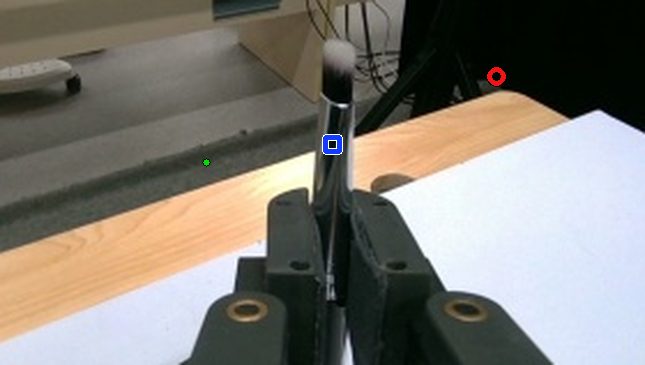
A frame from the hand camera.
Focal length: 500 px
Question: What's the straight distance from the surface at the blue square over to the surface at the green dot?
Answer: 1.40 meters

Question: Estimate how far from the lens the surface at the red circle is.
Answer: 1.53 meters

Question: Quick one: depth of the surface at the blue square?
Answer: 0.09 meters

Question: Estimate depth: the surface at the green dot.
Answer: 1.45 meters

